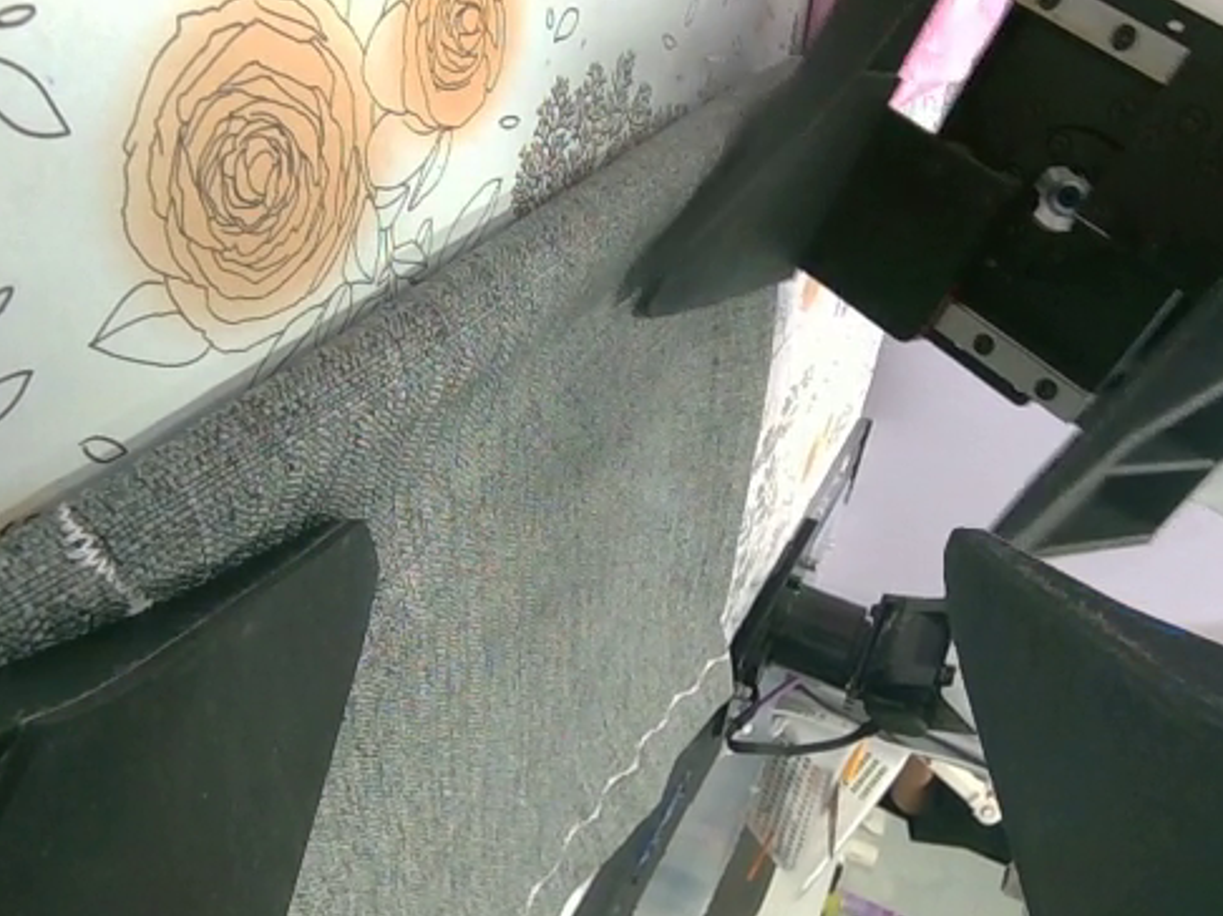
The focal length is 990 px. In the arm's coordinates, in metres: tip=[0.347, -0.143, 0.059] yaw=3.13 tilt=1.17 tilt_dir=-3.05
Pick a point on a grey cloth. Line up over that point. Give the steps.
Grey cloth: pixel (539, 449)
Spot straight below the gripper: (426, 468)
Error right in the image ≈ 0.036 m
Error up in the image ≈ -0.030 m
Image right, in the arm's axes = (cos(yaw), sin(yaw)) = (cos(3.13), sin(3.13)) = (-1.000, 0.012)
Image up, in the arm's axes = (-sin(yaw), cos(yaw)) = (-0.012, -1.000)
Move = error right × image right + error up × image up = 0.036 × (-1.000, 0.012) + (-0.030) × (-0.012, -1.000) = (-0.036, 0.030) m
Goal = tip + move = (0.347, -0.143) + (-0.036, 0.030) = (0.311, -0.113) m
Distance to move = √((-0.036)² + 0.030²) = 0.047 m
Lined up to begin with (within 0.02 m)? 0.047 ≥ 0.02, so no
